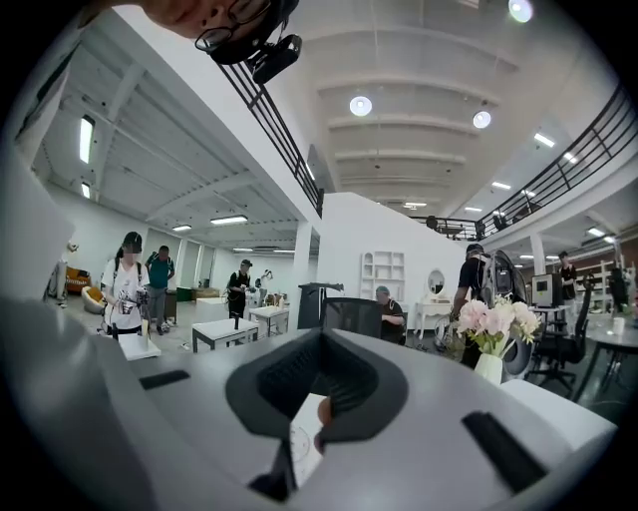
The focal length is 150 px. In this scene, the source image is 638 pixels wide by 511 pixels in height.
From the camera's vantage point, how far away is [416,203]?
773.0 centimetres

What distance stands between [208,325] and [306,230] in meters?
2.57

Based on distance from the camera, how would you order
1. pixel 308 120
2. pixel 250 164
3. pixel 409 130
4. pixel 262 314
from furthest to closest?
pixel 409 130
pixel 308 120
pixel 262 314
pixel 250 164

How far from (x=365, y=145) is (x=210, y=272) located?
900.5 cm

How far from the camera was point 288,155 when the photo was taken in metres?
2.60

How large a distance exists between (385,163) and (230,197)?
251.21 inches

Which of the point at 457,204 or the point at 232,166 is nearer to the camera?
the point at 232,166

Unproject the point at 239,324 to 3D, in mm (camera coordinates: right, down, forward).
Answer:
(-1021, 870, 1653)

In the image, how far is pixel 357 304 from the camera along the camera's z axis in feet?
3.80

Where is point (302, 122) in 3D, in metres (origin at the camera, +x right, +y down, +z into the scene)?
(-0.513, -3.602, 3.290)

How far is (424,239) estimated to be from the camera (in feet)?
11.50

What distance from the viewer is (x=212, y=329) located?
1.32 meters

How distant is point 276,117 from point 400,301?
4615 mm

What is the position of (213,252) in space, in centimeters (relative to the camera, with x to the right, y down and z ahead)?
(-529.1, -15.9, 649.8)

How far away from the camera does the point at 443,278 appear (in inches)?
128.51

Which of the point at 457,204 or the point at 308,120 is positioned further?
the point at 457,204

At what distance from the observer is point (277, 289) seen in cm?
650.6

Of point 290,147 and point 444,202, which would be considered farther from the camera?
point 444,202

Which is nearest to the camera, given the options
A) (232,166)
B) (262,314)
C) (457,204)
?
(232,166)

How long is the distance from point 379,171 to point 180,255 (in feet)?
32.45

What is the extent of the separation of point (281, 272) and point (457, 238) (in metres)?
7.82

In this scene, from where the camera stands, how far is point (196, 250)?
5.88 meters

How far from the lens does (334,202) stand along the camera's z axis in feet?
14.29
